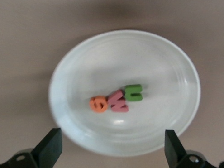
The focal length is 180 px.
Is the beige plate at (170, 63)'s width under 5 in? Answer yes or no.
No
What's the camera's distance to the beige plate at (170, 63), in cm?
23.0 cm
